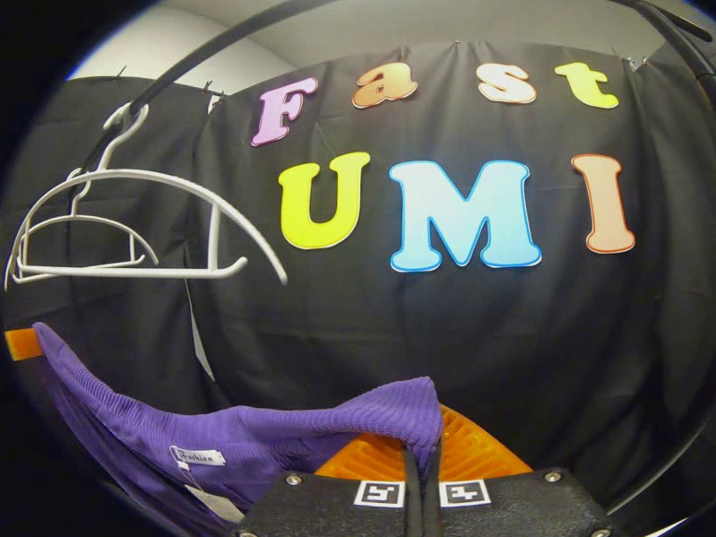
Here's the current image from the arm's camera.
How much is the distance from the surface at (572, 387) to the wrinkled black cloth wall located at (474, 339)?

Somewhere around 33.3 centimeters.

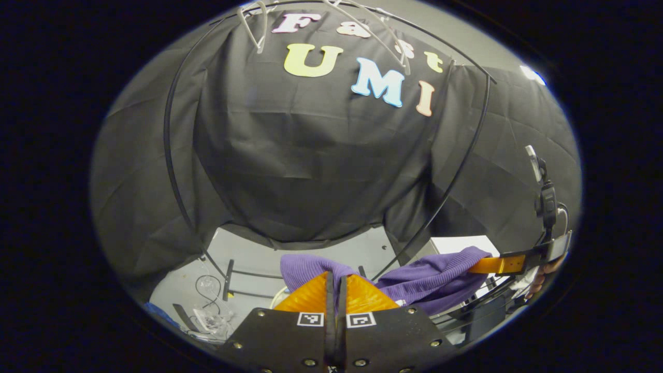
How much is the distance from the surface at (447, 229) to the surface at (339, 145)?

Somewhere around 111.0 centimeters.

